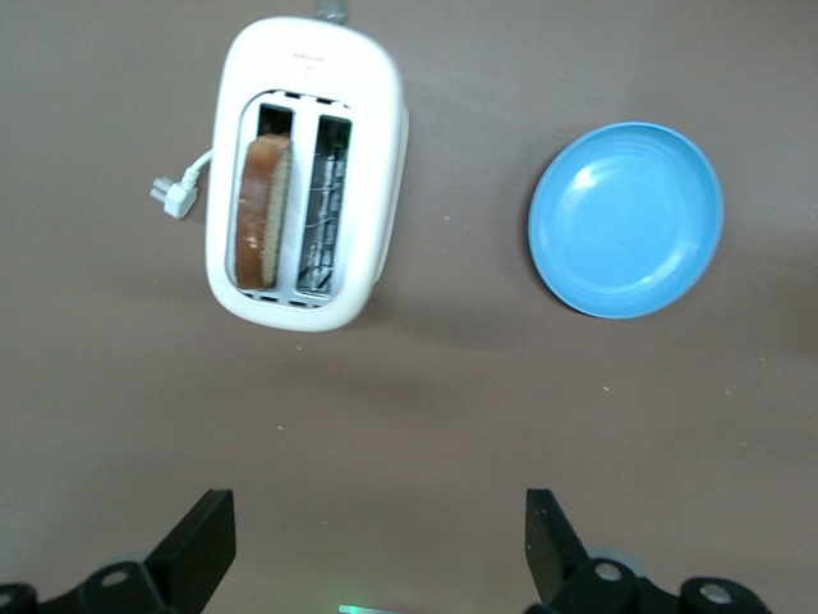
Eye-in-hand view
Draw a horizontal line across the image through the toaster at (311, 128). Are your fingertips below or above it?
Below

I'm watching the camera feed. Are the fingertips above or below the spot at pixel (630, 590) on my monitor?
Above

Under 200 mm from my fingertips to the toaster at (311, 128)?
No

